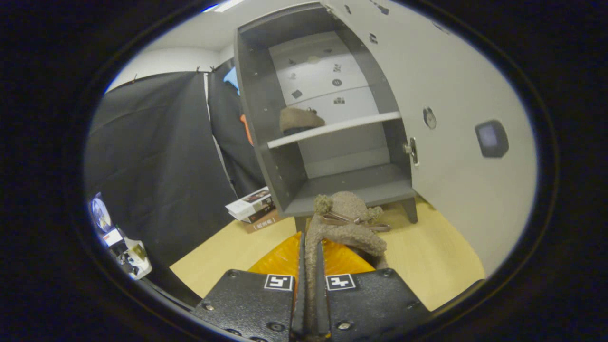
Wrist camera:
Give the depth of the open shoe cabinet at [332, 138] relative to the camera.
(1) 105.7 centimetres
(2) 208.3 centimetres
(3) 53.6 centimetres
3

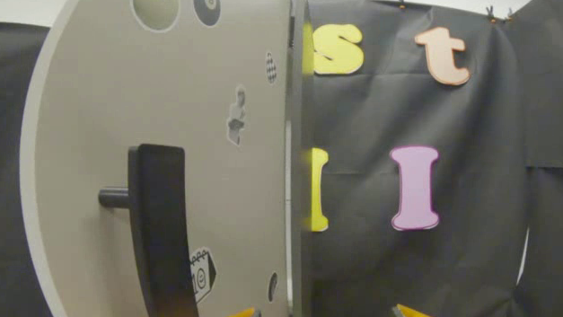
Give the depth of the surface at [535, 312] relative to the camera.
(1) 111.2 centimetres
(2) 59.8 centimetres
2

